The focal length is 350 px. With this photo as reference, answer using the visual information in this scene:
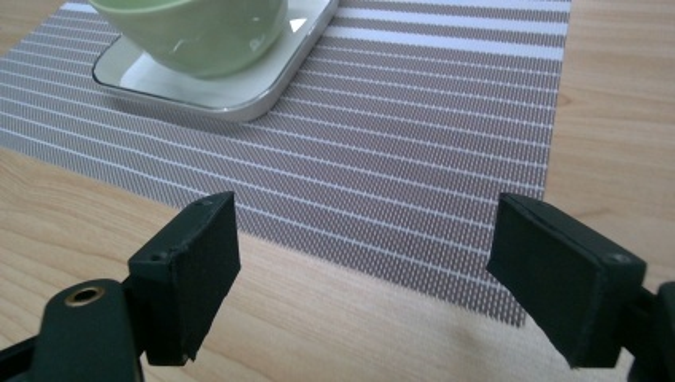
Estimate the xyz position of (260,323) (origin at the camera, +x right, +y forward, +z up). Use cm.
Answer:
(-3.3, 14.9, -5.7)

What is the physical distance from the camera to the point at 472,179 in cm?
16.5

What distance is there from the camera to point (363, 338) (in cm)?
13.9

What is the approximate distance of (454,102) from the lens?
0.190m

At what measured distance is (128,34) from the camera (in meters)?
0.186

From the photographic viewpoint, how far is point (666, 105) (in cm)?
16.6

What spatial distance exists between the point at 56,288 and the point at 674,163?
0.302 m

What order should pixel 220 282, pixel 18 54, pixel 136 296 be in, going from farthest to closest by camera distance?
pixel 18 54 > pixel 220 282 > pixel 136 296

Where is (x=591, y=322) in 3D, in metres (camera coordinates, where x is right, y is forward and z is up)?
(0.049, 0.065, -0.025)

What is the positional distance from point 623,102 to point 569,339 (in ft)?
0.519

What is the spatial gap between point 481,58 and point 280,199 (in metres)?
0.143

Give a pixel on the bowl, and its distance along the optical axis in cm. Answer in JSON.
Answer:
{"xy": [195, 37], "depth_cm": 18.6}

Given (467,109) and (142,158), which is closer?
(467,109)

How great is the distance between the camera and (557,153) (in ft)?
0.537

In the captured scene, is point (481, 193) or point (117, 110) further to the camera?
point (117, 110)

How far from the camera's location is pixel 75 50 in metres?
0.303

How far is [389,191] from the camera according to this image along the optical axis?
0.170m

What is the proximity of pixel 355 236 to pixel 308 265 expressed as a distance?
0.026m
